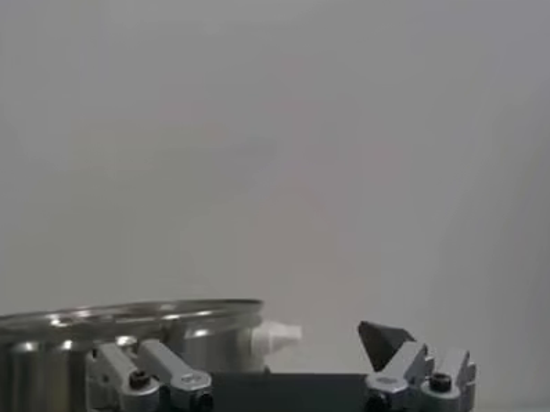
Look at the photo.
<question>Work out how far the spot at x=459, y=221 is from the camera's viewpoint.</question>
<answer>0.759 meters</answer>
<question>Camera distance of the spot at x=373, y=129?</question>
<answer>0.786 meters</answer>
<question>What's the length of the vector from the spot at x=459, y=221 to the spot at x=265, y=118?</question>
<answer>0.364 meters</answer>
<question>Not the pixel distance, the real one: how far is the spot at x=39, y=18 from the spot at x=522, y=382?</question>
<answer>1.033 meters</answer>
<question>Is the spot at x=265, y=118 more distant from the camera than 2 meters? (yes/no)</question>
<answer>no</answer>
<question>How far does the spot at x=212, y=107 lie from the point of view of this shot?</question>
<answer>0.803 meters</answer>
